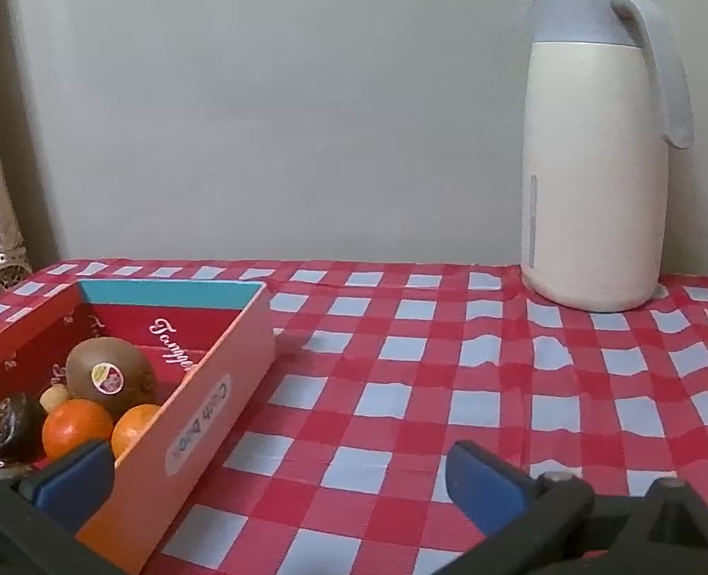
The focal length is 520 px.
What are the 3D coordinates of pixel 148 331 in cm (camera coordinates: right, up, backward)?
(-15.7, -3.3, -38.3)

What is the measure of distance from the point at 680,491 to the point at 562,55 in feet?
1.160

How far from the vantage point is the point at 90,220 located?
663 millimetres

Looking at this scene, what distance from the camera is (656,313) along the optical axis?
1.273 ft

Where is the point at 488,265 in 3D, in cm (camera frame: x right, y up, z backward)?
(14.4, 2.5, -55.2)

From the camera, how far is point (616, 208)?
1.197 feet

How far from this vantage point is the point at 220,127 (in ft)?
1.870

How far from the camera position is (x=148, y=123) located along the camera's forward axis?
0.588 m

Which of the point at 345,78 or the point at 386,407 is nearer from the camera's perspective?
the point at 386,407

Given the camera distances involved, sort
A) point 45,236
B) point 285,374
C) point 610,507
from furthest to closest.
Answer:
1. point 45,236
2. point 285,374
3. point 610,507

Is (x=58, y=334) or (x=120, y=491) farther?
(x=58, y=334)

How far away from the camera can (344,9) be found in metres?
0.488

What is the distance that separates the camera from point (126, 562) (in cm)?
18.3

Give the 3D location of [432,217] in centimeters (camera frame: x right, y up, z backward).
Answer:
(8.4, 7.4, -55.1)

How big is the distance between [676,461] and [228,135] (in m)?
0.532

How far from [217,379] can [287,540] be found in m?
0.095

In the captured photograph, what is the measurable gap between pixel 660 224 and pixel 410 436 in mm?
279

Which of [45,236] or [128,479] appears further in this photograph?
[45,236]

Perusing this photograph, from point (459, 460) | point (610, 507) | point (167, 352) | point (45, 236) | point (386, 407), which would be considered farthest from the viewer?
point (45, 236)

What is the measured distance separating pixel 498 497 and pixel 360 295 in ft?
1.194

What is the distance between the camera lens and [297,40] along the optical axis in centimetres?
51.2

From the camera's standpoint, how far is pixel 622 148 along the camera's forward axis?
0.347 meters

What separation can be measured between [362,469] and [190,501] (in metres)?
0.090
